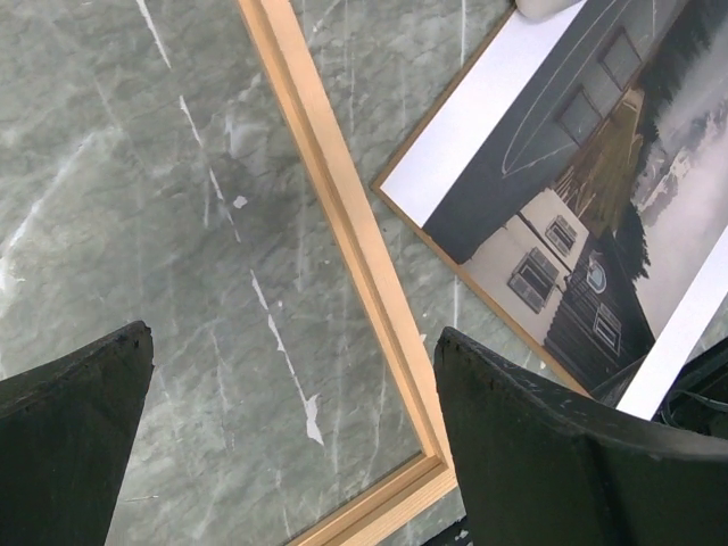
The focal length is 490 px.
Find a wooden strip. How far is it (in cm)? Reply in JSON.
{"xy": [272, 23], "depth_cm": 24.6}
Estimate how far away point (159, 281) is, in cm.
25.6
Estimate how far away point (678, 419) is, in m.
0.396
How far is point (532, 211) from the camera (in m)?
0.331
